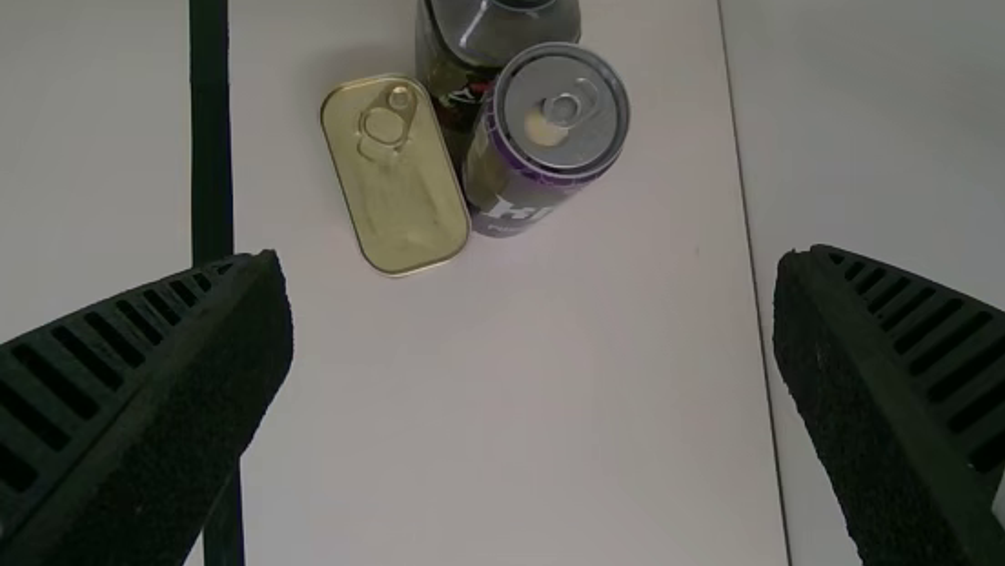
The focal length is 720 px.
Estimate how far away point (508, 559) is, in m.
0.385
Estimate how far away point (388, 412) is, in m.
0.381
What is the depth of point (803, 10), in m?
0.400
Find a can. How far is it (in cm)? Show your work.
Pixel: (556, 110)
Edges: (495, 83), (575, 191)
Apparent span = √((575 - 495)² + (191 - 83)²) = 134 px
True span ≈ 5.1 cm
Distance from the camera = focal length · true span / apparent span = 720 · 5.1 / 134 = 27.4 cm
